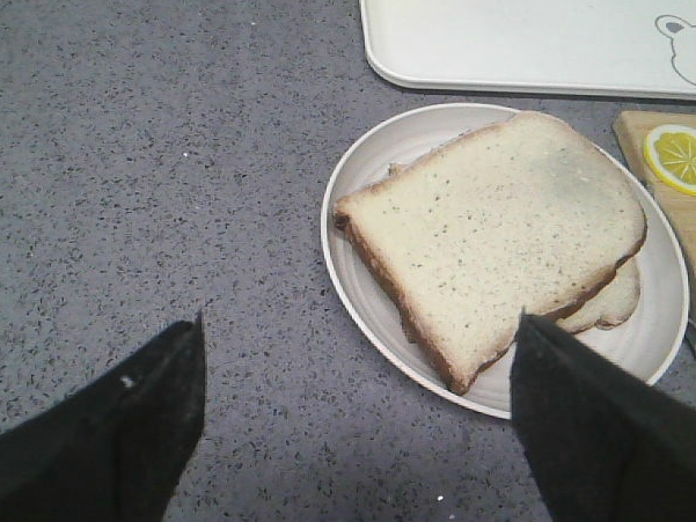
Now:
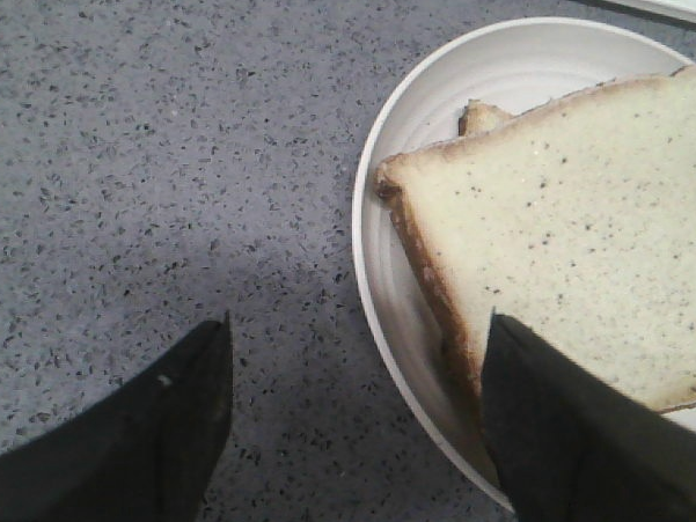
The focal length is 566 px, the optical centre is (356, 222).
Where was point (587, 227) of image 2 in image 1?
[469, 217]
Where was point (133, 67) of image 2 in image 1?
[167, 185]
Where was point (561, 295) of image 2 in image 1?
[460, 260]
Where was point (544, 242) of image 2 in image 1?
[444, 231]
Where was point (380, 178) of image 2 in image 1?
[334, 213]
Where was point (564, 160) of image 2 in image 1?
[447, 181]
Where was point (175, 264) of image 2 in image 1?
[211, 299]
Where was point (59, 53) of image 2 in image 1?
[119, 185]
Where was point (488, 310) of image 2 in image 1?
[416, 277]
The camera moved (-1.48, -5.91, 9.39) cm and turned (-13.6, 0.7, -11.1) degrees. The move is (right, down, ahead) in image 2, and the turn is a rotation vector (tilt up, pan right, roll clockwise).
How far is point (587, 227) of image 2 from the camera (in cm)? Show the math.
Match in image 1: (469, 217)
Lens distortion: small
With the camera's turn undone = (469, 217) rotated by (13.6, -0.7, 11.1) degrees = (477, 103)
Shift in y = 103 - 227 = -124 px
Pixels from centre = 103 - 222 = -119 px
Depth = (focal length * move down - pixels from centre * move ahead) / shift = (566 * (-5.91) - (-119) * 9.39) / (-124) = (-3345.06 - (-1117.41)) / (-124) = -2227.65 / (-124) = 18.0 cm
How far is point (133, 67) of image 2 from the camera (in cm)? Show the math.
Match in image 1: (167, 185)
Lens distortion: small
With the camera's turn undone = (167, 185) rotated by (13.6, -0.7, 11.1) degrees = (174, 6)
Shift in y = 6 - 67 = -61 px
Pixels from centre = 6 - 222 = -216 px
Depth = (focal length * move down - pixels from centre * move ahead) / shift = (566 * (-5.91) - (-216) * 9.39) / (-61) = (-3345.06 - (-2028.24)) / (-61) = -1316.82 / (-61) = 21.6 cm
